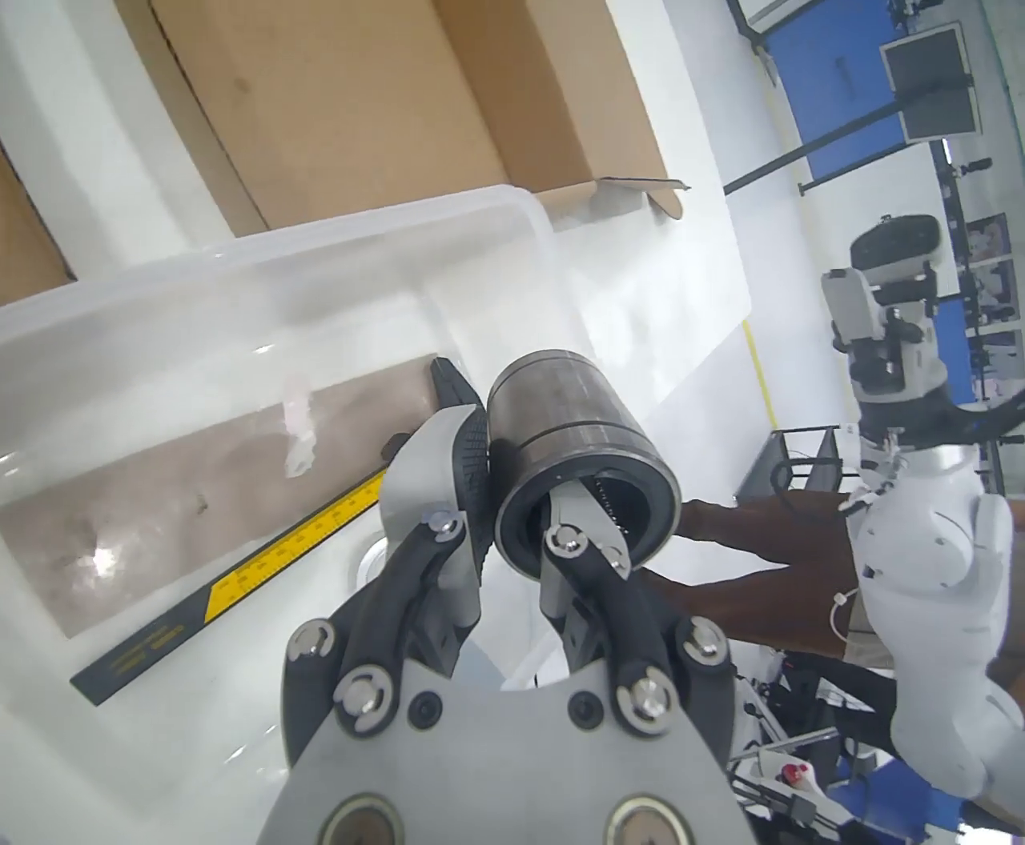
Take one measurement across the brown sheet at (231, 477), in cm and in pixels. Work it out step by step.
Real span ≈ 5.8 cm
Opposite edges: (207, 428), (261, 537)
Span in the image = √((261 - 207)² + (537 - 428)²) = 122 px
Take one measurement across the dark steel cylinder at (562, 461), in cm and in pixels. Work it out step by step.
Real span ≈ 5.0 cm
Opposite edges: (490, 468), (658, 454)
Span in the image = √((658 - 490)² + (468 - 454)²) = 169 px
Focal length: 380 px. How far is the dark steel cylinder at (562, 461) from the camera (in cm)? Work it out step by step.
Depth = focal length × real span / span in the image = 380 × 5.0 / 169 = 11.2 cm
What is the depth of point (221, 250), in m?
0.105
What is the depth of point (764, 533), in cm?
100.7
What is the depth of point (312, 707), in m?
0.064
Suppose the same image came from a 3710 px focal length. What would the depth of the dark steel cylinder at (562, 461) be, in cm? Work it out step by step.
Depth = focal length × real span / span in the image = 3710 × 5.0 / 169 = 109.8 cm
